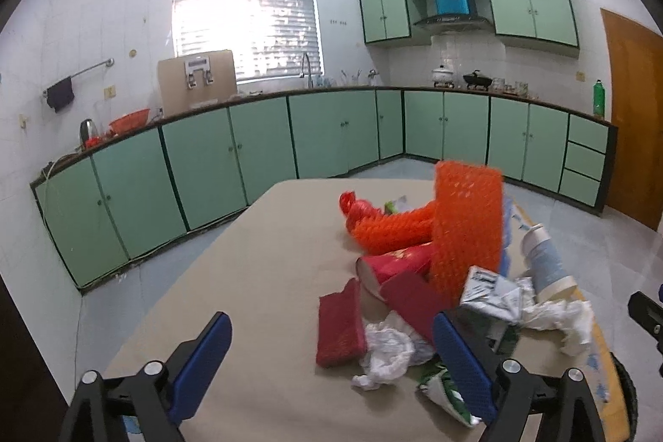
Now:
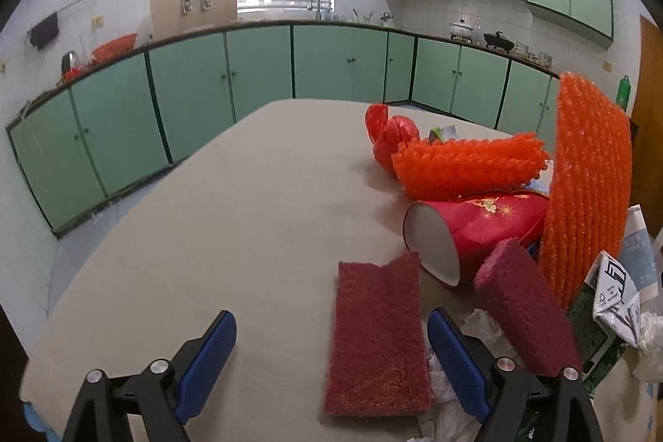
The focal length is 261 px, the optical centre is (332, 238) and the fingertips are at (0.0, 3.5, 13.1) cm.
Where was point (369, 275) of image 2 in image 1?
[335, 298]
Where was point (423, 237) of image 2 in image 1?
[365, 276]
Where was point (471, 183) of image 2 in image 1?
[398, 241]
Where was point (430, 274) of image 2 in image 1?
[375, 297]
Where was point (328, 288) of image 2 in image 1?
[314, 311]
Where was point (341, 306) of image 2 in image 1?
[319, 317]
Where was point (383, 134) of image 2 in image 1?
[349, 214]
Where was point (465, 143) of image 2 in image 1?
[393, 216]
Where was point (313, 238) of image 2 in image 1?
[307, 285]
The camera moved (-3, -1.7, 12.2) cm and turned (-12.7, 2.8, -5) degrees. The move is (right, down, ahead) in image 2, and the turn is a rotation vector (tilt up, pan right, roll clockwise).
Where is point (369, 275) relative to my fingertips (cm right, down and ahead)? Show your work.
Match in image 1: (335, 298)
Lens distortion: small
Without the rotation = (335, 298) rotated by (12.7, -2.8, 5) degrees = (320, 239)
Parallax in x = 320 - 369 = -49 px
Pixels from centre = 320 - 332 = -12 px
Depth = (focal length * move right - pixels from centre * move ahead) / parallax = (261 * (-3) - (-12) * 12.2) / (-49) = (-783 - (-146.4)) / (-49) = -636.6 / (-49) = 13.0 cm
Right of the camera = (x - centre x) * depth / focal length = (369 - 332) * 13.0 / 261 = 1.8 cm
Down from the camera = (y - centre y) * depth / focal length = (275 - 238) * 13.0 / 261 = 1.8 cm
From the fingertips = (right, down, depth) - fingertips = (1.8, 1.8, 13.0) - (0.0, 3.5, 13.1) = (1.8, -1.7, -0.1) cm
Would the fingertips close on that exact spot? maybe
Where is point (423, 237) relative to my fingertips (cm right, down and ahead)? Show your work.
Match in image 1: (365, 276)
Lens distortion: small
Without the rotation = (365, 276) rotated by (12.7, -2.8, 5) degrees = (351, 220)
Parallax in x = 351 - 423 = -72 px
Pixels from centre = 351 - 332 = 19 px
Depth = (focal length * move right - pixels from centre * move ahead) / parallax = (261 * (-3) - 19 * 12.2) / (-72) = (-783 - 231.8) / (-72) = -1014.8 / (-72) = 14.1 cm
Right of the camera ~ 5.2 cm
Down from the camera ~ -0.1 cm
From the fingertips = (right, down, depth) - fingertips = (5.2, -0.1, 14.1) - (0.0, 3.5, 13.1) = (5.2, -3.6, 1.0) cm
Would the fingertips close on that exact spot? no
